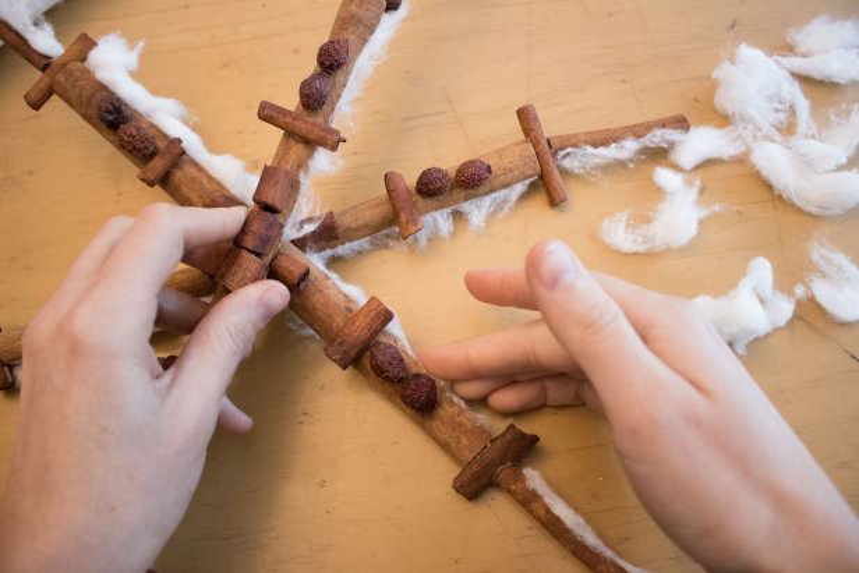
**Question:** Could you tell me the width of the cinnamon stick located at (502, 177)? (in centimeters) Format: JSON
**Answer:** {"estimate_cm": 1.5}

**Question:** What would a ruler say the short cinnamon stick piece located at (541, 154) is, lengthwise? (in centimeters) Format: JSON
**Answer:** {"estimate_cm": 4.2}

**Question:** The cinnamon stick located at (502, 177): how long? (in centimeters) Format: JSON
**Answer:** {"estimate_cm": 16.3}

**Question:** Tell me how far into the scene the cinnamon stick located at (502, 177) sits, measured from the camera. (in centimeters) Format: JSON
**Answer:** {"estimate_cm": 38.9}

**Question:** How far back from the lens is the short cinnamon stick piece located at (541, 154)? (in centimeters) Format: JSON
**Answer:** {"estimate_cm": 39.0}

